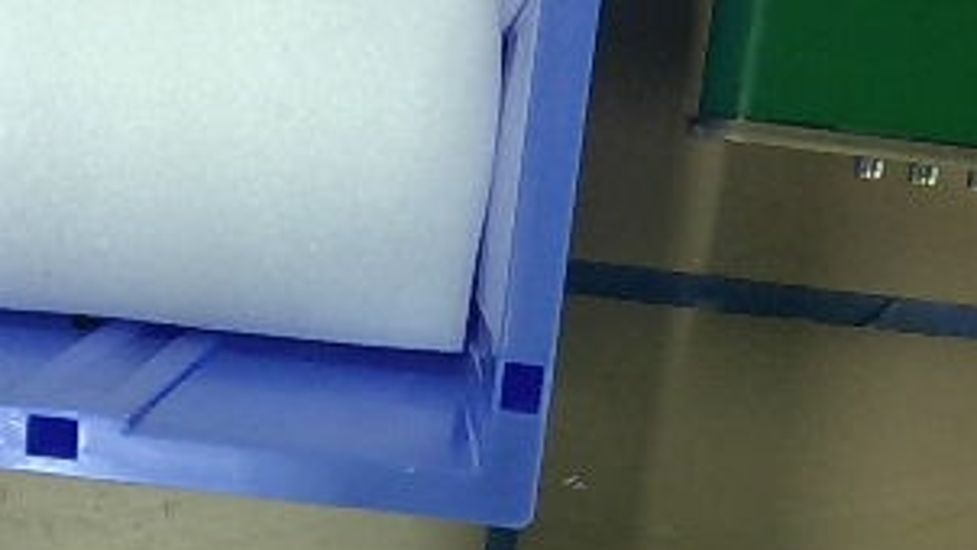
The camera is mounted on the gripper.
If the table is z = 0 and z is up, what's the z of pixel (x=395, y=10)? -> It's 35 mm up.
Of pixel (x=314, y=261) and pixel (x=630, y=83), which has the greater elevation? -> Pixel (x=314, y=261) is higher.
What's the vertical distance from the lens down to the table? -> It's 439 mm up.
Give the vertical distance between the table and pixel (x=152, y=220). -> Its height is 37 mm.
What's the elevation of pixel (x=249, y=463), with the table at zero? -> It's 140 mm up.
